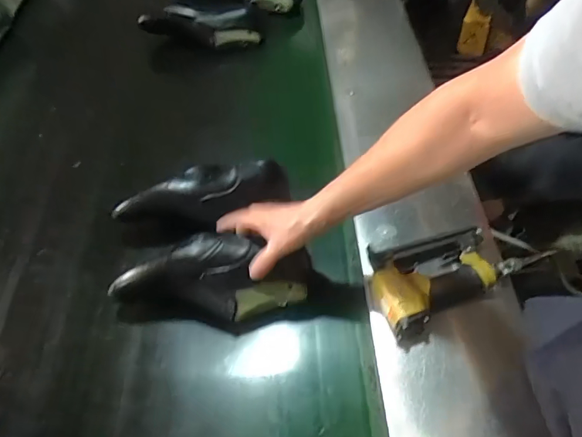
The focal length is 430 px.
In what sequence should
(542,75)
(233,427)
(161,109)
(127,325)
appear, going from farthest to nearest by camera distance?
(161,109), (127,325), (233,427), (542,75)

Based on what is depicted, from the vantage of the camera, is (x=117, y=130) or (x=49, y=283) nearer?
(x=49, y=283)

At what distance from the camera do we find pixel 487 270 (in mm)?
623

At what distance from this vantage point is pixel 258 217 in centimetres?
60.3

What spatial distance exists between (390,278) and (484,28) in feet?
5.92

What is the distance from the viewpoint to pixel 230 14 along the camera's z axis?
3.481ft

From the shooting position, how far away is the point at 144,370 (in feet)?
1.97

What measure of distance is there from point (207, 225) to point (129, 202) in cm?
12.9

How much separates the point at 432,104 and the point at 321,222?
0.19 metres

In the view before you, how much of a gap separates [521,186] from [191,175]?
68.3cm

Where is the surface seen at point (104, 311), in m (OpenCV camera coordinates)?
(-0.281, 0.141, 0.657)

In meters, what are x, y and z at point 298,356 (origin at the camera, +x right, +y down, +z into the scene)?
(0.011, 0.200, 0.615)

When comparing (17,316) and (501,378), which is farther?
(17,316)

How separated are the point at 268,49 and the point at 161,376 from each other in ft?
2.77

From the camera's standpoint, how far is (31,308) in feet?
2.24

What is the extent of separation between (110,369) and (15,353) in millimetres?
162

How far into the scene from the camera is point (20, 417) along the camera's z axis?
1.909 ft

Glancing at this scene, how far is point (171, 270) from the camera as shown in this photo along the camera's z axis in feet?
1.95

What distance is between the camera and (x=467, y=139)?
16.62 inches

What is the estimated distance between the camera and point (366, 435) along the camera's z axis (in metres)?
0.55

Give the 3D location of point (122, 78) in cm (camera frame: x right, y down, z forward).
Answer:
(-50.6, -41.8, 133.1)

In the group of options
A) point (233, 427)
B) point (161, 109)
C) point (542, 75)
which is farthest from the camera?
point (161, 109)

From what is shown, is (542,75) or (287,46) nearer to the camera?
(542,75)
